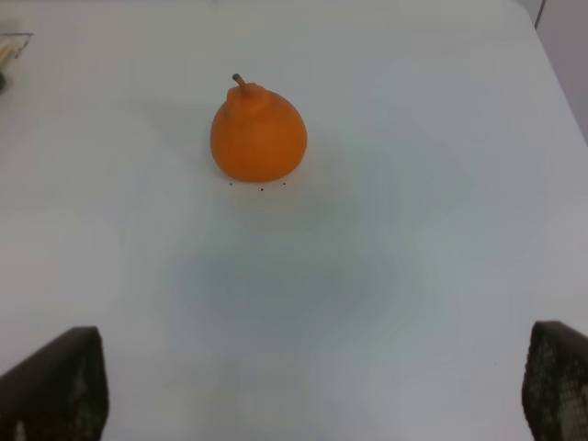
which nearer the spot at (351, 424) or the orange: The spot at (351, 424).
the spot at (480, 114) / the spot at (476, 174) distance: 0.086 metres.
